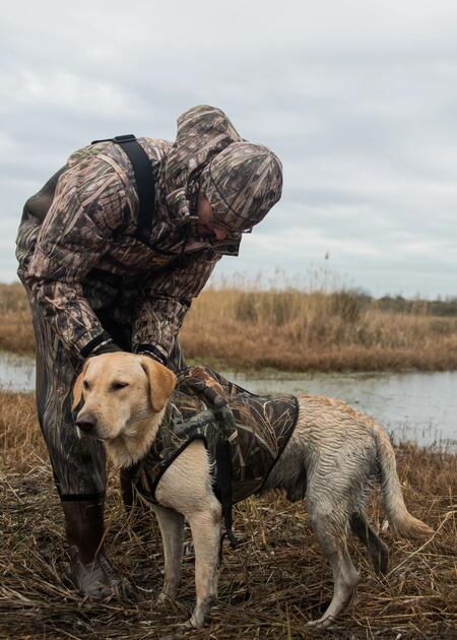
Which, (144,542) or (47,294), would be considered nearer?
(47,294)

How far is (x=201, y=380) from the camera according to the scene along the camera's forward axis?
357 centimetres

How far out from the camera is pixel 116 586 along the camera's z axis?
374cm

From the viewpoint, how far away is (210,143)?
347cm

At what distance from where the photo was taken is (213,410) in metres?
3.42

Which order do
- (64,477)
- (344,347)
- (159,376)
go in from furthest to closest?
(344,347) → (64,477) → (159,376)

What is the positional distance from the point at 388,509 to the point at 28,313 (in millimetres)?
17034

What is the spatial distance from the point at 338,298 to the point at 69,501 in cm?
1243

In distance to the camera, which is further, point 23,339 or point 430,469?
point 23,339

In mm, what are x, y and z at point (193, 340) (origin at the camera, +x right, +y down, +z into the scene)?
(-715, 425, 14727)

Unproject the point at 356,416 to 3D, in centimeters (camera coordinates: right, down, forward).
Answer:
(64, 48, 360)

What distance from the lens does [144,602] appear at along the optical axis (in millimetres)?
3660

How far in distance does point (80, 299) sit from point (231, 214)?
847mm

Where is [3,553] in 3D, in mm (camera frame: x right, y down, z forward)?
(-1265, 1311, 4059)

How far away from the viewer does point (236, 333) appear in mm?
15328

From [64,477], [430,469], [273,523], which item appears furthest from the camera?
[430,469]

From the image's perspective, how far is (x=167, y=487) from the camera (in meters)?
3.25

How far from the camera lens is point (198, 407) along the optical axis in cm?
344

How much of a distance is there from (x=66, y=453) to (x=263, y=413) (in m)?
1.09

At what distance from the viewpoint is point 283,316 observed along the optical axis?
15906 millimetres

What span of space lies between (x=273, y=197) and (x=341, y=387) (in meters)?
9.19

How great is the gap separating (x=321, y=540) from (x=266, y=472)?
1.34 ft
